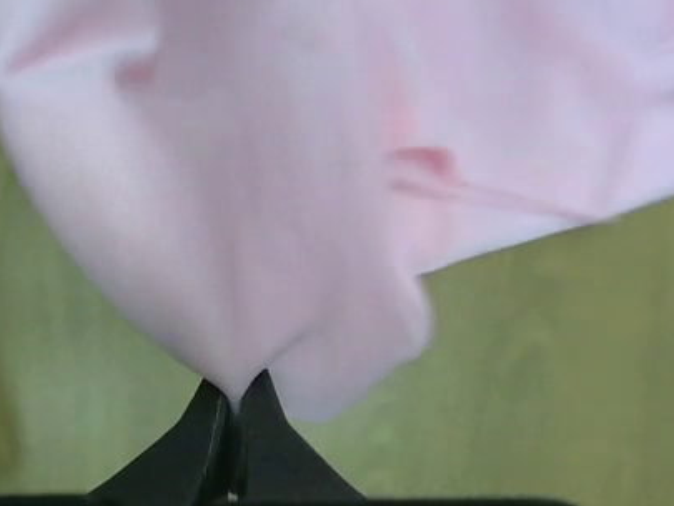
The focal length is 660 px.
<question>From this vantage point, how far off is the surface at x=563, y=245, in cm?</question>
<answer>~30.8cm.</answer>
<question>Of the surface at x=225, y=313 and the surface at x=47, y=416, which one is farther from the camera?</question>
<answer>The surface at x=47, y=416.</answer>
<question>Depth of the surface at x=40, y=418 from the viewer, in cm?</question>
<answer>~28.3cm.</answer>
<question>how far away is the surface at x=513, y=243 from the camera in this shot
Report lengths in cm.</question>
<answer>~30.2cm.</answer>
